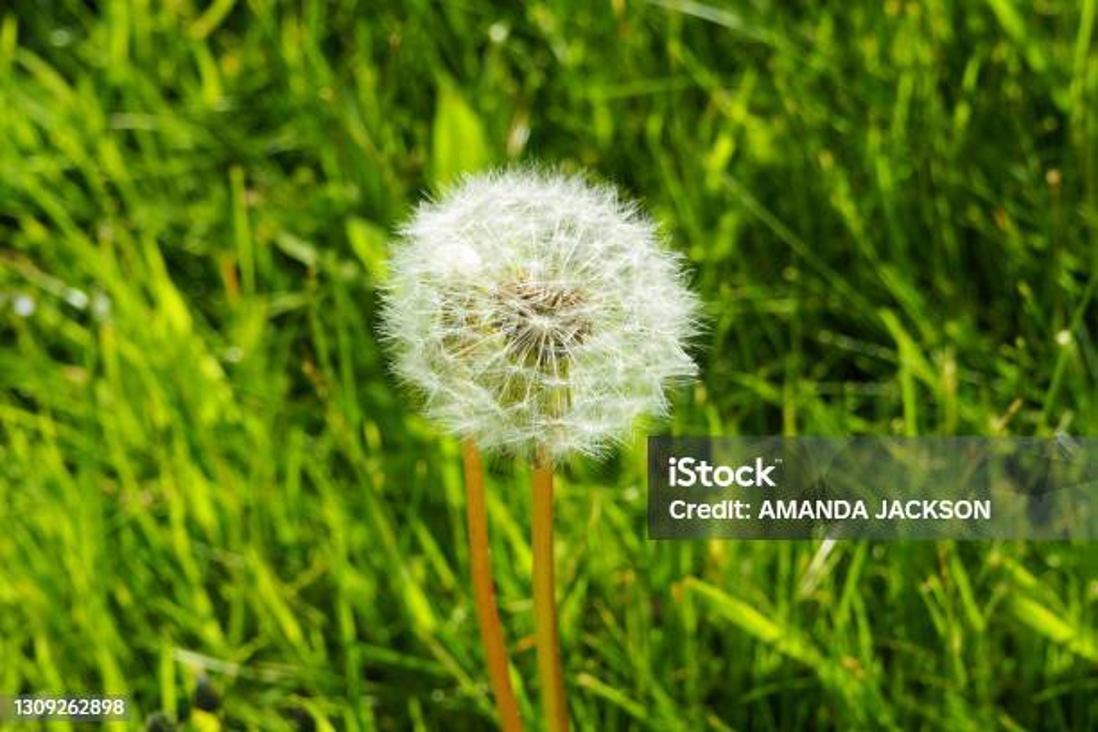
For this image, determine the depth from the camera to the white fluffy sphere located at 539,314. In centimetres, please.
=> roughly 31.4 centimetres
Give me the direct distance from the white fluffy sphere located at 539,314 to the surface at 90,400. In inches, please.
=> roughly 7.0 inches
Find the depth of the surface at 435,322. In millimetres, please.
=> roughly 322 millimetres
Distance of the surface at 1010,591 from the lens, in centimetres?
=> roughly 39.7 centimetres
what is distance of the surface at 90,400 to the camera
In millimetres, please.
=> roughly 465 millimetres
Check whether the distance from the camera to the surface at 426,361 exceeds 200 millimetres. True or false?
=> true
